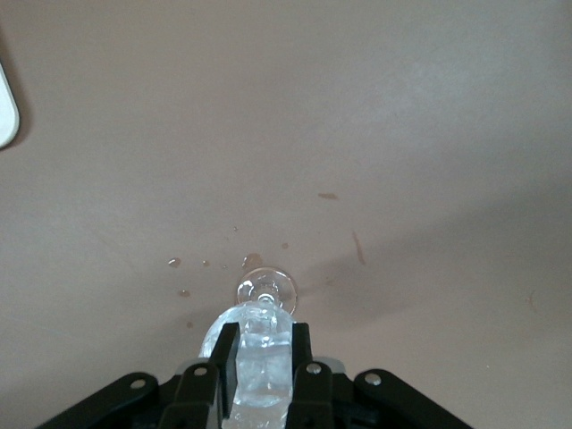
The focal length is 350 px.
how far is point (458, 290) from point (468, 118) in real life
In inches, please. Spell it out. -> Eight inches.
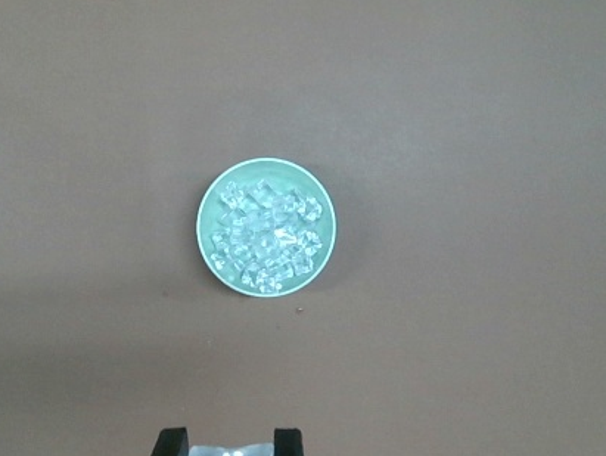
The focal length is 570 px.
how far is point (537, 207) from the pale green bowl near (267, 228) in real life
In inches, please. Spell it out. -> Eleven inches.
